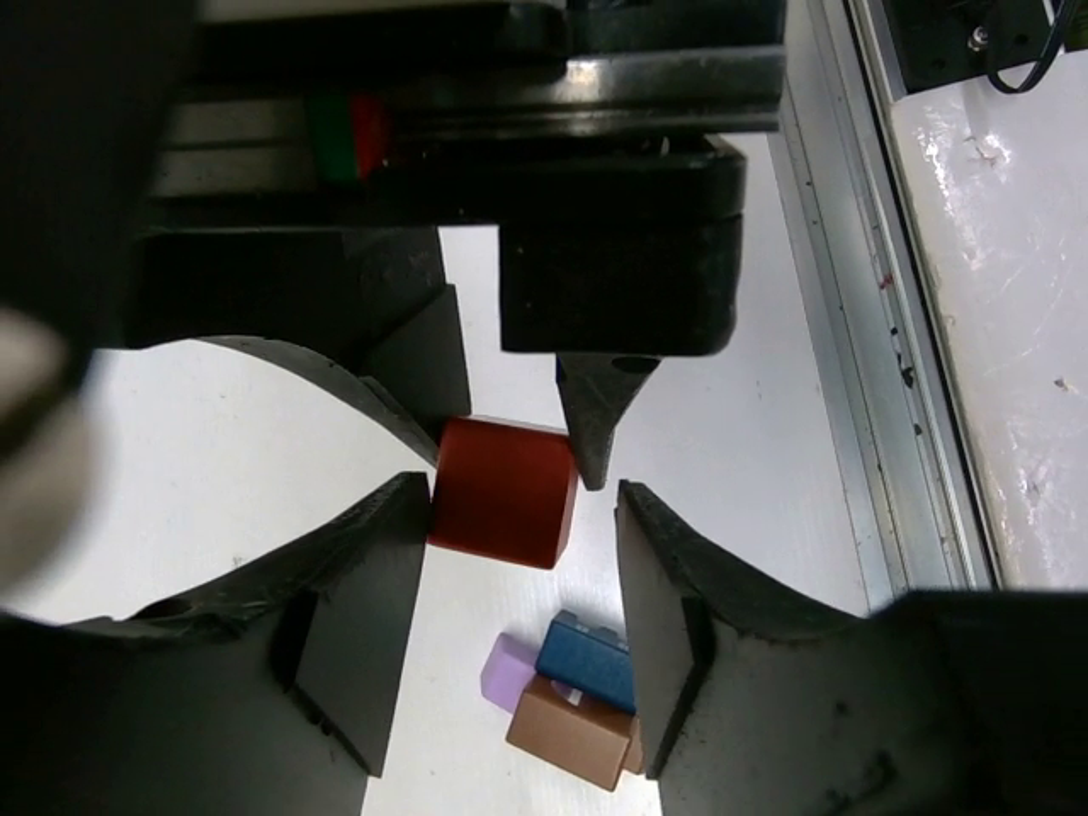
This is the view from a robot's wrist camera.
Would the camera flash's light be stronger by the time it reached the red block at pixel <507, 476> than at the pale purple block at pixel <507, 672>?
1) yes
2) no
1) yes

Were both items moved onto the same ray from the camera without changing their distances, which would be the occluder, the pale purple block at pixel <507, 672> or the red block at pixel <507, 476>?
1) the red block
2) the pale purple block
1) the red block

